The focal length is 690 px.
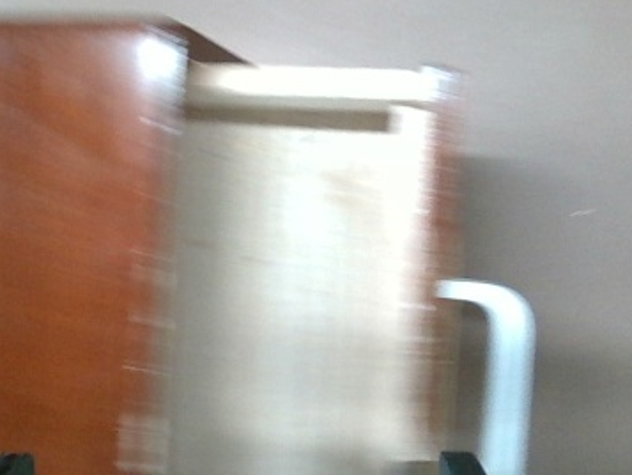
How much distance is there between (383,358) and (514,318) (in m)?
0.066

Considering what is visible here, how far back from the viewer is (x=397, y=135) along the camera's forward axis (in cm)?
27.0

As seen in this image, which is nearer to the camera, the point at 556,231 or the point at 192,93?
the point at 192,93

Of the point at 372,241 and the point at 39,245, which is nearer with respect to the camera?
the point at 39,245

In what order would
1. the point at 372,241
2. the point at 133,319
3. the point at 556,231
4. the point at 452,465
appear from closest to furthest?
the point at 452,465, the point at 133,319, the point at 372,241, the point at 556,231

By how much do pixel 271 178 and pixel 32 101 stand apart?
95mm

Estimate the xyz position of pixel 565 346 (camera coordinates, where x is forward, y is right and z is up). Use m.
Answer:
(0.416, 0.148, -0.064)

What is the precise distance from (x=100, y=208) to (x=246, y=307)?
0.244 ft

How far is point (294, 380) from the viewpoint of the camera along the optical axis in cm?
28.3

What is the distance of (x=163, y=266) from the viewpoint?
247 mm

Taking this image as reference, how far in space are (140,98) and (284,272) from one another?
0.298 feet

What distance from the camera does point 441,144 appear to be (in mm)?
253

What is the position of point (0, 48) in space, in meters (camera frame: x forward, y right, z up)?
(0.245, -0.116, 0.070)

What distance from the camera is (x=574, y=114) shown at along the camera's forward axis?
1.331 ft

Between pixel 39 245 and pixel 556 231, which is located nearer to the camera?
pixel 39 245

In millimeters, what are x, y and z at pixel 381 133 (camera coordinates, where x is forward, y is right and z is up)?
(274, 26, 41)

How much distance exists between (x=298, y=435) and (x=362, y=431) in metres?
0.026

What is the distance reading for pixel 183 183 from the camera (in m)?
0.267

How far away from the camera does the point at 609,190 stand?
40.5cm

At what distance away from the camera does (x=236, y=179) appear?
0.276m

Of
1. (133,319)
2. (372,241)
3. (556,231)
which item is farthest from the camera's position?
(556,231)

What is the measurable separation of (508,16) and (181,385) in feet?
0.939

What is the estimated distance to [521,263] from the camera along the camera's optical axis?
41.7 centimetres
